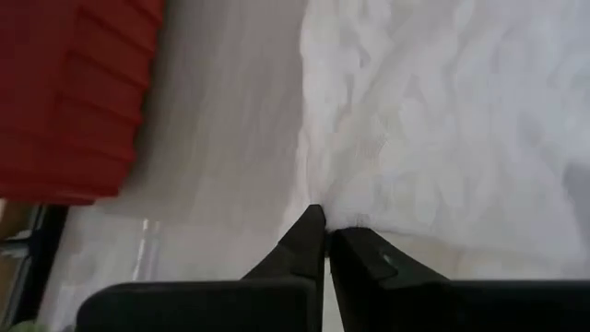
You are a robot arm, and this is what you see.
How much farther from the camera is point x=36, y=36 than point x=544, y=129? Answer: Approximately 2.1 in.
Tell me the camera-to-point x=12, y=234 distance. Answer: Approximately 11.7 in.
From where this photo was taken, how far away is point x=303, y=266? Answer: Approximately 2.5 in.
